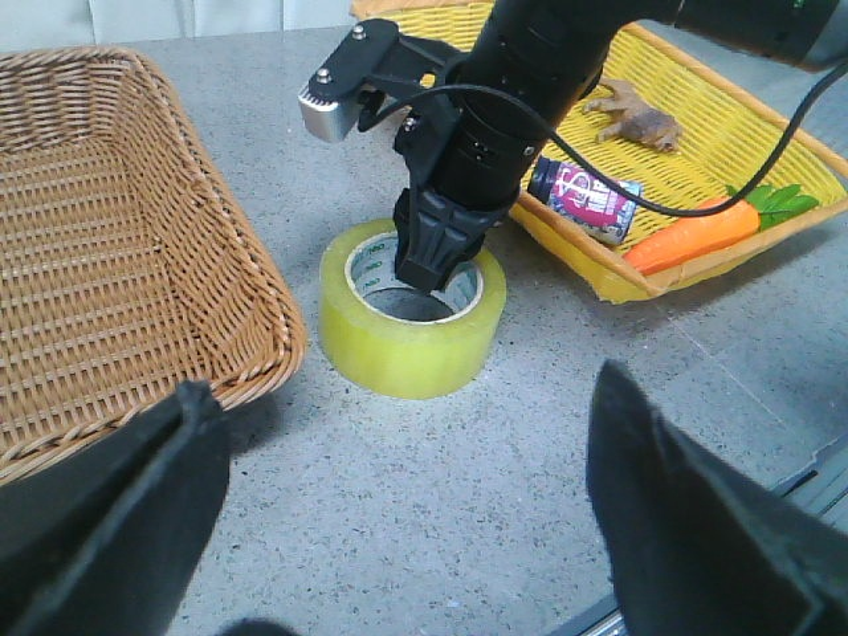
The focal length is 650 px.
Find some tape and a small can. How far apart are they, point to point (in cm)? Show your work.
Tape: at (399, 357), depth ≈ 35.2 cm
Small can: at (563, 186), depth ≈ 46.9 cm
Offset across the image ≈ 15.9 cm
Depth offset = 46.9 - 35.2 = 11.7 cm
Distance = √(offset across the image² + depth offset²) = √(15.9² + 11.7²) = 19.7 cm
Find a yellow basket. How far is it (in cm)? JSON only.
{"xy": [722, 118], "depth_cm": 59.7}
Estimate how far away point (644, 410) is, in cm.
9.6
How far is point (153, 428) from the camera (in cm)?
8.9
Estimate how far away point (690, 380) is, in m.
0.417
